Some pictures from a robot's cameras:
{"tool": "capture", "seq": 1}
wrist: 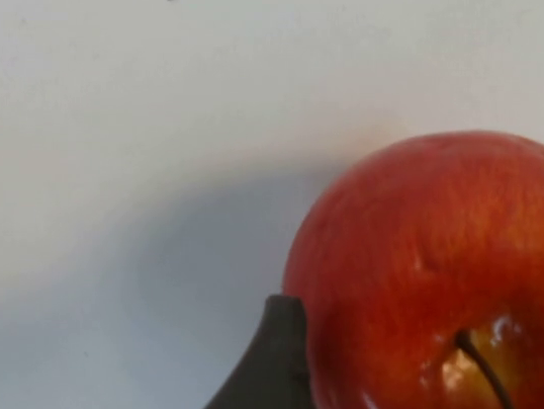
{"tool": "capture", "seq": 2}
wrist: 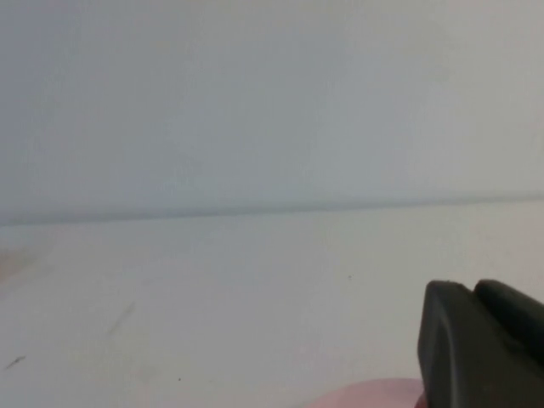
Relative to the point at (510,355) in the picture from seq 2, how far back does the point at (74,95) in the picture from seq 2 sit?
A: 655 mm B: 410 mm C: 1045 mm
A: 655 mm

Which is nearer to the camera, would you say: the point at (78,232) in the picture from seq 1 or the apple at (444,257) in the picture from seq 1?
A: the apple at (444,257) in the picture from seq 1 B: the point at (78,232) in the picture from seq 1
A: the apple at (444,257) in the picture from seq 1

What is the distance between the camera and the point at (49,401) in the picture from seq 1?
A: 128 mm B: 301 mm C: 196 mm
C: 196 mm

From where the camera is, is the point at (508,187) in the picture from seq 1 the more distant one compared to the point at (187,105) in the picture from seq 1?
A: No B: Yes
A: No

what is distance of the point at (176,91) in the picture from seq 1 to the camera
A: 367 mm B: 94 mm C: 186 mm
C: 186 mm

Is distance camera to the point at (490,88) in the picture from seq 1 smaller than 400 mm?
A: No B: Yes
B: Yes

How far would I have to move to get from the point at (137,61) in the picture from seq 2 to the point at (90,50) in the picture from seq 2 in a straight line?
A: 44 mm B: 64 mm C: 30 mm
B: 64 mm

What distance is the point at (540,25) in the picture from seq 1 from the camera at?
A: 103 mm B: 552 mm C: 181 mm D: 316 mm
C: 181 mm

